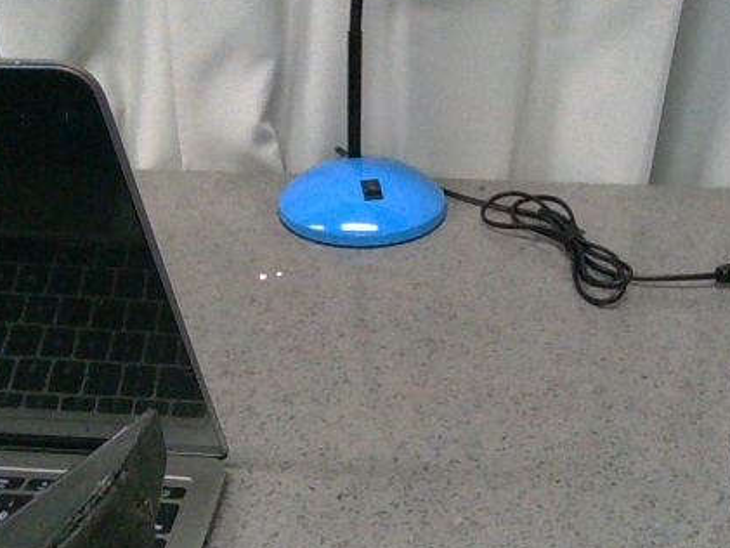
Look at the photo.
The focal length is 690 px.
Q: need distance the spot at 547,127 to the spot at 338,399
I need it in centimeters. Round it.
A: 38
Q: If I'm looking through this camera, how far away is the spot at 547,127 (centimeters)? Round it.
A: 64
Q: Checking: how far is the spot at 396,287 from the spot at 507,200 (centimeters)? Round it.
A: 18
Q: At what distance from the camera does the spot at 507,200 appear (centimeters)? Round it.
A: 60
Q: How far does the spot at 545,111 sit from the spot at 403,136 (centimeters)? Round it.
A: 13
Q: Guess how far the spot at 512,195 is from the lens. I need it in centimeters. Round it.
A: 56
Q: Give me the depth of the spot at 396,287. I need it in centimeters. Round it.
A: 48
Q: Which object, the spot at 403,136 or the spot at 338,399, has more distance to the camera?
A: spot at 403,136
